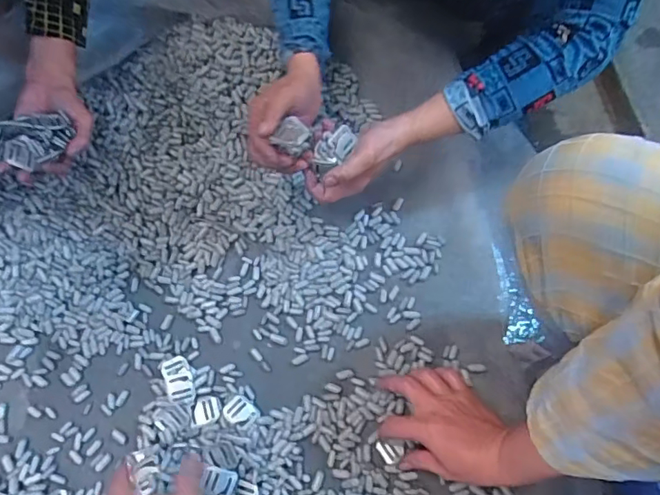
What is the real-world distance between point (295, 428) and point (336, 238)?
23.3cm

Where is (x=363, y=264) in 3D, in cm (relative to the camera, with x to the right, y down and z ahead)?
(4.1, 2.1, 64.4)

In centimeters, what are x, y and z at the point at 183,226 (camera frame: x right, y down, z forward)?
(-19.1, -2.7, 66.6)

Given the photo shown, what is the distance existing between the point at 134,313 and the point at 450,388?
38.0 centimetres

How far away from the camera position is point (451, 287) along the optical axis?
63.8cm

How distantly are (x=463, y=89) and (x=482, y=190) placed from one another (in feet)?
0.57

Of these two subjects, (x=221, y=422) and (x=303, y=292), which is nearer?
(x=221, y=422)

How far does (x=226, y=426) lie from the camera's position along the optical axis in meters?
0.56

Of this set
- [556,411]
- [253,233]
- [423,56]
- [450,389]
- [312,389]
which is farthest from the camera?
[423,56]

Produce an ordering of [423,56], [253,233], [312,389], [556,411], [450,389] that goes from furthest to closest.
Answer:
[423,56] > [253,233] > [312,389] > [450,389] > [556,411]

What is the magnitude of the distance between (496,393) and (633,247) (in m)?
0.29

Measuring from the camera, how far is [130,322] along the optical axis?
62.1cm

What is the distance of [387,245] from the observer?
65.1 centimetres

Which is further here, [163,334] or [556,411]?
[163,334]

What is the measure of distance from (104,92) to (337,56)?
33.4 cm

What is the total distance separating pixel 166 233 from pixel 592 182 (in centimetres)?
50.0

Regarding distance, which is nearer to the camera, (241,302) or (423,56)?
(241,302)

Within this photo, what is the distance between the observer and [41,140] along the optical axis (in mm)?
571

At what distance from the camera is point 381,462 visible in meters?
0.56

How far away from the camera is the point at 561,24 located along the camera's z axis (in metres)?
0.53

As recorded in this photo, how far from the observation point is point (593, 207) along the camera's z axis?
344 mm

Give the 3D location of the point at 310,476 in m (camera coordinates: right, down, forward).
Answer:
(-0.021, 0.242, 0.547)

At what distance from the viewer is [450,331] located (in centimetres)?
61.1
